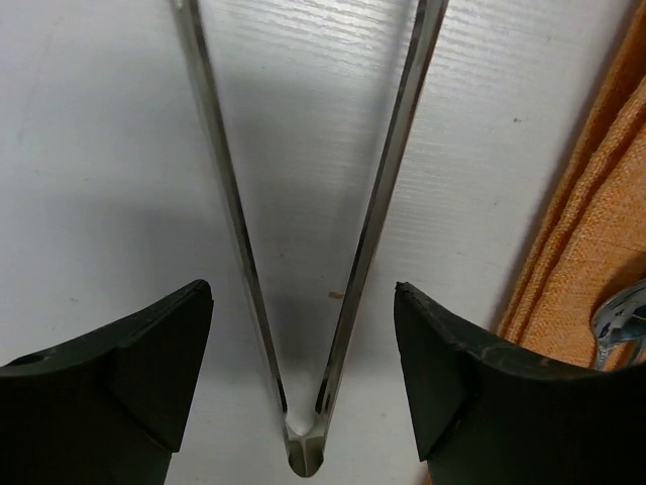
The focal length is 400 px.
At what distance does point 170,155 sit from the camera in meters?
0.147

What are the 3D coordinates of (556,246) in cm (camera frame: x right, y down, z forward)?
(9.6, 0.0, 15.6)

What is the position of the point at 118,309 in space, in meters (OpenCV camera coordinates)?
(-0.086, 0.028, 0.173)

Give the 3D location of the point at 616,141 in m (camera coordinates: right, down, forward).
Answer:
(0.104, -0.036, 0.135)

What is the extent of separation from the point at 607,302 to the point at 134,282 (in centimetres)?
20.2

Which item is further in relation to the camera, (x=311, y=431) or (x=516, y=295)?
(x=311, y=431)

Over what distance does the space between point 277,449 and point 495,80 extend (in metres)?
0.202

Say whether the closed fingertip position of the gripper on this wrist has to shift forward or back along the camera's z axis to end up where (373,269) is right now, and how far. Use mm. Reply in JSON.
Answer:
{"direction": "forward", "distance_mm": 21}

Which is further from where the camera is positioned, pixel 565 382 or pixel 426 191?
pixel 426 191

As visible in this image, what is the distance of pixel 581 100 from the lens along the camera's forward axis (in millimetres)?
145

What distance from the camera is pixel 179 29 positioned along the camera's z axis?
0.130 m

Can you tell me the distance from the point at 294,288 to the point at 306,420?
8.0cm

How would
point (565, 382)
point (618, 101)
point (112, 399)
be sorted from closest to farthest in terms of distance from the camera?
1. point (565, 382)
2. point (112, 399)
3. point (618, 101)

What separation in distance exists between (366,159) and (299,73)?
0.129 ft

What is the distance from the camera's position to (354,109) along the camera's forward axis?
0.143 metres

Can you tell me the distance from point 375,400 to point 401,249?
85 mm

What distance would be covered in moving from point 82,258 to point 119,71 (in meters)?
0.076

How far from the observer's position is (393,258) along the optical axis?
0.554 feet

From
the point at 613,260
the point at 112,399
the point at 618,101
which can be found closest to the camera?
the point at 112,399

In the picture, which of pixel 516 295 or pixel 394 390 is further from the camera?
pixel 394 390

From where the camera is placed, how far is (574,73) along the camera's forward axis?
0.464 feet

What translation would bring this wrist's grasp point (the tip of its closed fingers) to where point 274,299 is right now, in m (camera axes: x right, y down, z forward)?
(-0.013, 0.007, 0.025)

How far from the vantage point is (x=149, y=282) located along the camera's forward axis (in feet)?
0.552

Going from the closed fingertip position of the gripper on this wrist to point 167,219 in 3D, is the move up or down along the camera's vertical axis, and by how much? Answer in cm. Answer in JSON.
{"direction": "up", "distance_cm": 2.7}

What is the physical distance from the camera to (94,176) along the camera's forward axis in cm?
14.8

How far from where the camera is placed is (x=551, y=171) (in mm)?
156

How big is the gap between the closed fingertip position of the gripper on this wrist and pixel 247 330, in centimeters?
4.6
